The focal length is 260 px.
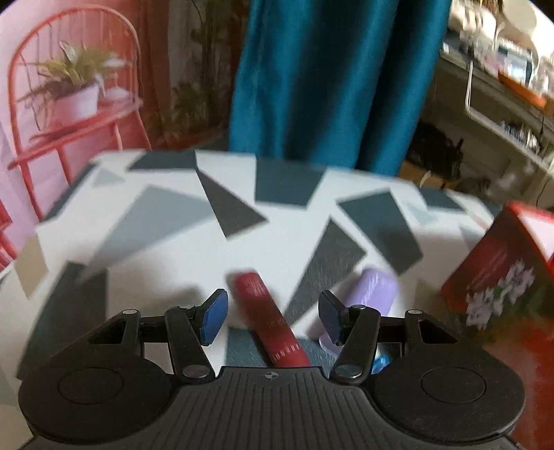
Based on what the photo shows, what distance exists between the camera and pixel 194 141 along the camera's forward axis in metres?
0.924

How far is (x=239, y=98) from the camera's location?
295mm

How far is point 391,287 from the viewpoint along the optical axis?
0.671 ft

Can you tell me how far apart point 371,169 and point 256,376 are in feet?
1.336

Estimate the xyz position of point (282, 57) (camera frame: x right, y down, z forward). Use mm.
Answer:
(12, -213, 261)

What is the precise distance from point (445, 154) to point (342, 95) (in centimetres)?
65.8

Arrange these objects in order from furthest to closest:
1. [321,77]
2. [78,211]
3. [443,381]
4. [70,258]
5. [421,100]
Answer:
[421,100] > [321,77] > [78,211] > [70,258] > [443,381]

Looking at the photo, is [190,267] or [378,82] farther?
[378,82]

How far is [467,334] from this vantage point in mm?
179

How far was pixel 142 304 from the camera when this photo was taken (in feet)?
0.617

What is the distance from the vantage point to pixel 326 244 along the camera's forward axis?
25.9 centimetres

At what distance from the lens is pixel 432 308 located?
0.214 metres

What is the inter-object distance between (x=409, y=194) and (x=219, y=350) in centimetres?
33.8

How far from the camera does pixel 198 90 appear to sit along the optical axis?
802 mm

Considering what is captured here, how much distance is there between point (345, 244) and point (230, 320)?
0.141 metres

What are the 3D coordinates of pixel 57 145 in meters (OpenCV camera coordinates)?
(-0.568, -0.235, 0.477)

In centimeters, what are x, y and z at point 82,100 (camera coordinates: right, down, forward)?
(-50.1, -35.2, 47.7)

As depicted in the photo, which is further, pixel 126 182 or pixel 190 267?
pixel 126 182

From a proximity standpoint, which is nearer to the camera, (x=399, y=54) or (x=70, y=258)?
(x=70, y=258)

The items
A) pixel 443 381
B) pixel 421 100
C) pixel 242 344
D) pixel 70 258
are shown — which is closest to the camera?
pixel 443 381

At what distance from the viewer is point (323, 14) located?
0.215 m

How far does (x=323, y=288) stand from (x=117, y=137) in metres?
0.739

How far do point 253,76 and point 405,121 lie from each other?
239 millimetres
